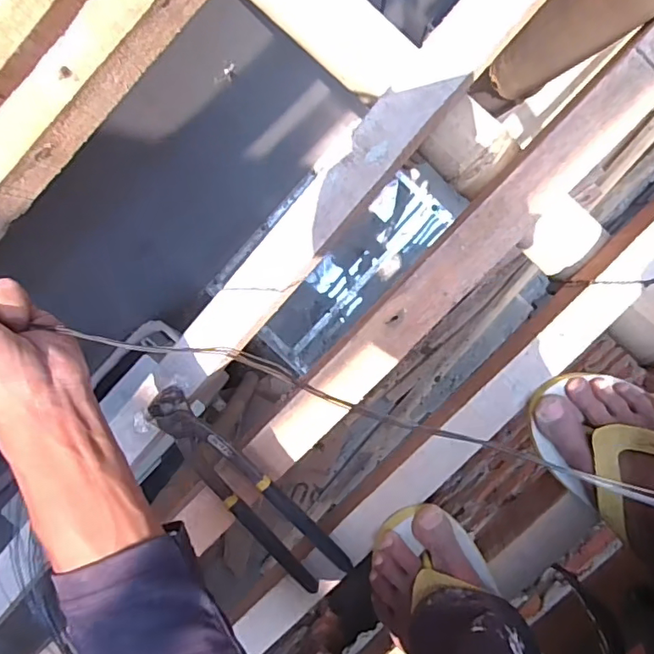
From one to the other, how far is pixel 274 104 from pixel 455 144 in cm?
118.9

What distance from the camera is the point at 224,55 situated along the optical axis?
3.153ft

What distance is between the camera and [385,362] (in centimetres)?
44.3

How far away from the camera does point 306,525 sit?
1.493 feet

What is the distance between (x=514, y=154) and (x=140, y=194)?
105.4 cm

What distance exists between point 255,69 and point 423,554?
1.347m

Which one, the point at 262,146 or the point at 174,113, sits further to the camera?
the point at 262,146

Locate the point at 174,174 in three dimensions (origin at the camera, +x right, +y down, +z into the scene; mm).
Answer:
(-396, -396, 1373)

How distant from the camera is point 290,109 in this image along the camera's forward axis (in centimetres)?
157.2

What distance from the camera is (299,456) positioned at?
45.8 cm

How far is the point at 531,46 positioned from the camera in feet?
1.830

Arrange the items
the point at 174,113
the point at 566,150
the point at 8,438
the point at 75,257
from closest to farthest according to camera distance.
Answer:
the point at 8,438 < the point at 566,150 < the point at 174,113 < the point at 75,257

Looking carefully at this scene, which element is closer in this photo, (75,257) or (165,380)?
(165,380)

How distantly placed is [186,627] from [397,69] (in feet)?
1.484

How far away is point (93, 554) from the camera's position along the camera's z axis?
26.6 centimetres

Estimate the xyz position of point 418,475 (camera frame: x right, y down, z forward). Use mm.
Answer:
(80, 130, 463)

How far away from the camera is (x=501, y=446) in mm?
448

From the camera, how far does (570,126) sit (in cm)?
40.9

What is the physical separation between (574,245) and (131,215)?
1.083 metres

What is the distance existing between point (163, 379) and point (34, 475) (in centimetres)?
16.8

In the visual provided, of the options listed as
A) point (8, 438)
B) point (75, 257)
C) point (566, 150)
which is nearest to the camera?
point (8, 438)

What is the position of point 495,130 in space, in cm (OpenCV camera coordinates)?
(14.9, -17.3, 46.8)
